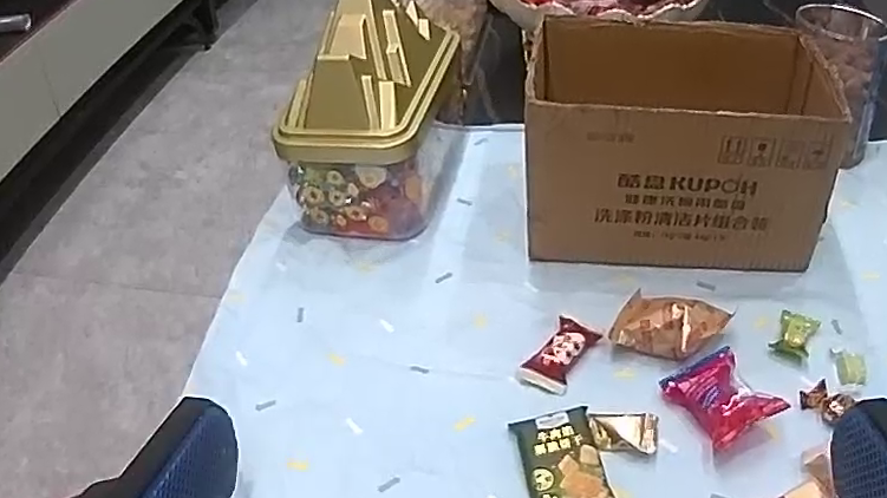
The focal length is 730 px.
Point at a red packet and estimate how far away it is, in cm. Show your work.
Pixel: (559, 349)
Opposite edges: (536, 386), (580, 324)
Apparent size = sqrt((580 - 536)**2 + (386 - 324)**2) = 76 px
Real size ~ 5.4 cm
Depth = focal length * real size / apparent size = 730 * 5.4 / 76 = 51.9 cm
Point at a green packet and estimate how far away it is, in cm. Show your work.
Pixel: (565, 477)
Opposite edges: (527, 486), (604, 467)
Apparent size = sqrt((604 - 527)**2 + (486 - 467)**2) = 79 px
Real size ~ 4.8 cm
Depth = focal length * real size / apparent size = 730 * 4.8 / 79 = 44.4 cm
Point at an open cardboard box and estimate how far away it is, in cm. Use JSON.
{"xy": [677, 164], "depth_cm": 50.9}
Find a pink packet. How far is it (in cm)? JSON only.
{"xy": [718, 400], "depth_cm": 43.7}
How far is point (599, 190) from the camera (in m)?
0.531
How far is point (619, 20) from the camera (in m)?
0.601
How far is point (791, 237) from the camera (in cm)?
54.3
